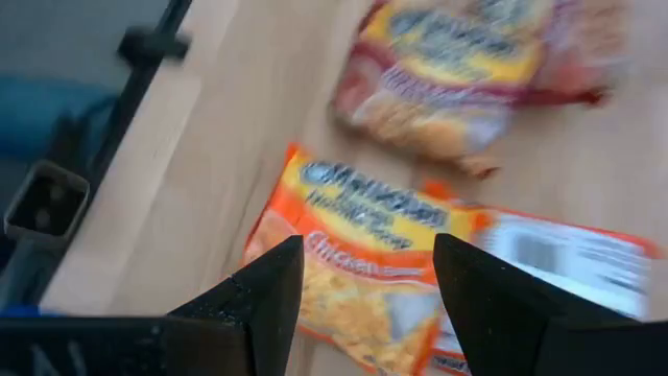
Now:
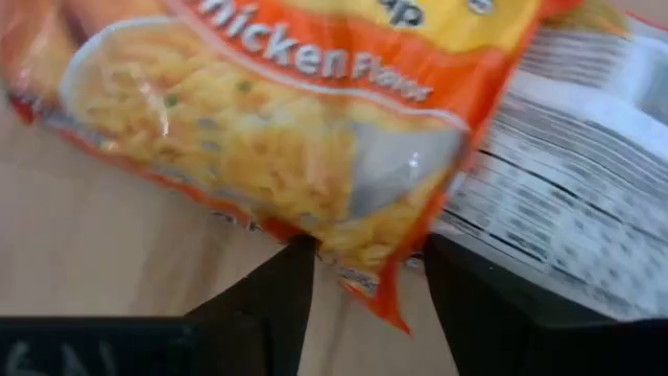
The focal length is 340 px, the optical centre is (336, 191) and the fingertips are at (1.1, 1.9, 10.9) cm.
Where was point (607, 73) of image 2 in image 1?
[492, 249]
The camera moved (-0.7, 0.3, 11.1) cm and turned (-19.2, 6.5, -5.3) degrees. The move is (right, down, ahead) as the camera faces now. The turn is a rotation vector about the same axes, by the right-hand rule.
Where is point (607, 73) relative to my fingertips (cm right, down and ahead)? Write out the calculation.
Same point in image 1: (492, 249)
Lens distortion: small
Corrected for the turn = (492, 249) rotated by (19.2, -6.5, 5.3) degrees = (446, 146)
Disparity in x = 446 - 607 = -161 px
Pixels from centre = 446 - 336 = 110 px
Depth = (focal length * move right - pixels from centre * move ahead) / disparity = (340 * (-0.7) - 110 * 11.1) / (-161) = (-238 - 1221) / (-161) = -1459 / (-161) = 9.1 cm
Right of the camera: about 7.4 cm
Down from the camera: about -3.2 cm
Offset = (right, down, depth) - fingertips = (7.4, -3.2, 9.1) - (1.1, 1.9, 10.9) = (6.3, -5.1, -1.8) cm
Between the fingers? no
